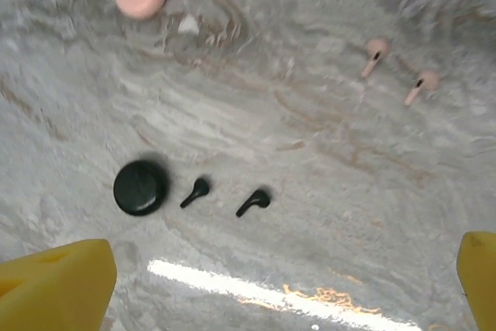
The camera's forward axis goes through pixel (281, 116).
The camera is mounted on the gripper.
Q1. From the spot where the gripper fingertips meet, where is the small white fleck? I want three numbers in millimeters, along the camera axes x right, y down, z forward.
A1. [-89, -120, 242]

